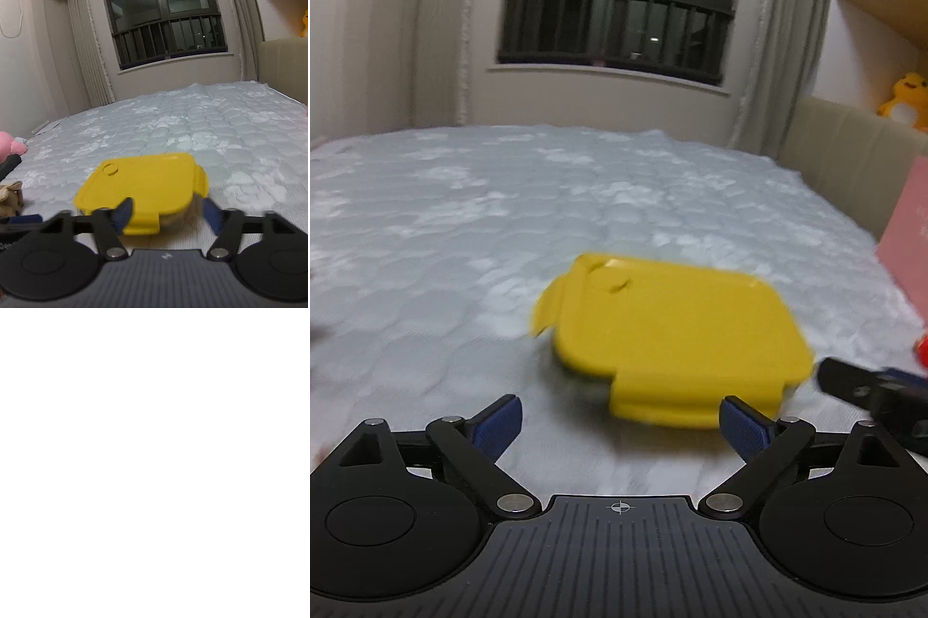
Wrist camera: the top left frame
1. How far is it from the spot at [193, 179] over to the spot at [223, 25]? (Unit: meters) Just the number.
2.15
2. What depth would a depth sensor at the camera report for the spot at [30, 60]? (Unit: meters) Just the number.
1.24
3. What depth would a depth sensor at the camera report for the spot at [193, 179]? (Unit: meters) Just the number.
0.25
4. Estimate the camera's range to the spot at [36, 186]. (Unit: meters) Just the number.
0.49
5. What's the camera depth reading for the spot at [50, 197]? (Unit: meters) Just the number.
0.42
